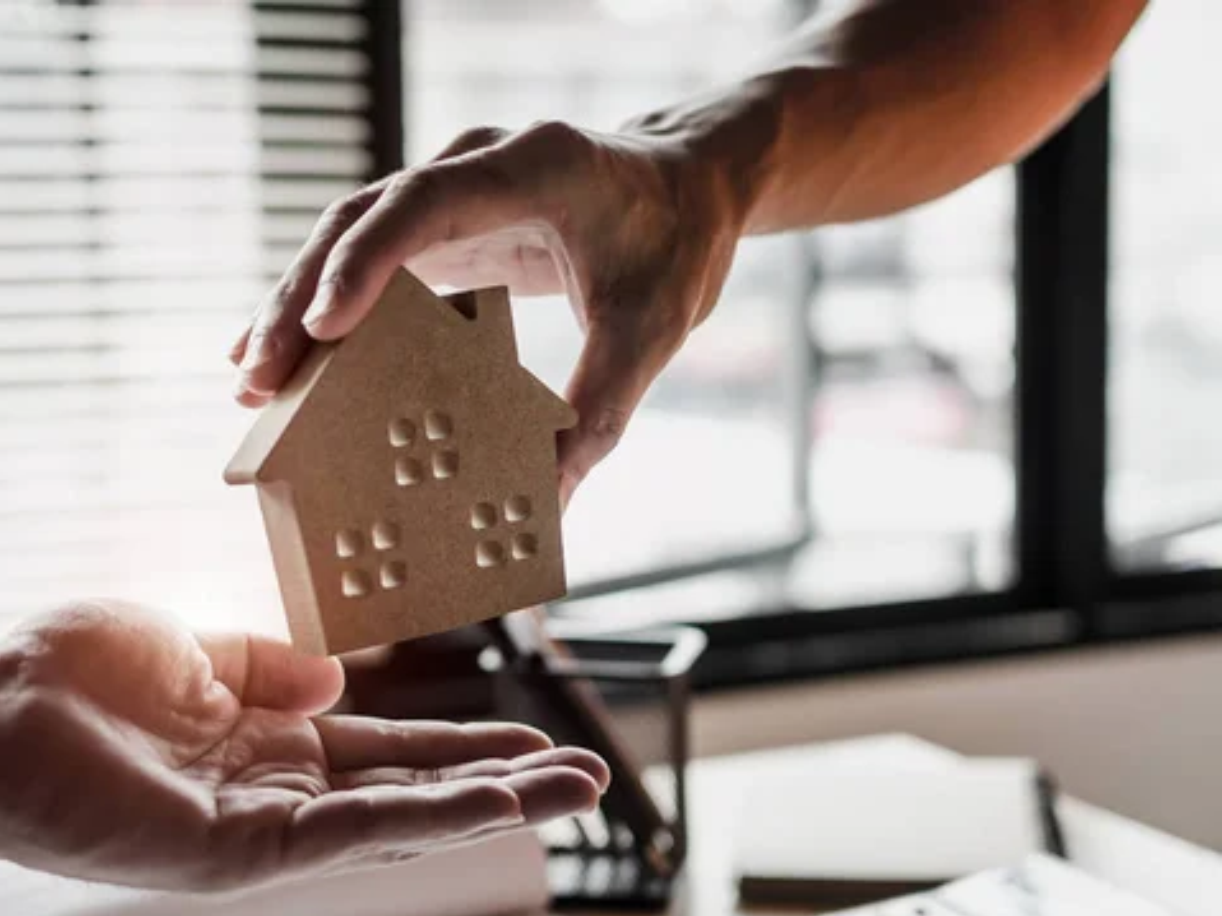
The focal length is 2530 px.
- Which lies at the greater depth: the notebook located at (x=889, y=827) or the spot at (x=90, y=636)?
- The notebook located at (x=889, y=827)
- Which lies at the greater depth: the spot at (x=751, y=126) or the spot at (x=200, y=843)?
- The spot at (x=751, y=126)
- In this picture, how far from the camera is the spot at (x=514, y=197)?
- 35.3 in
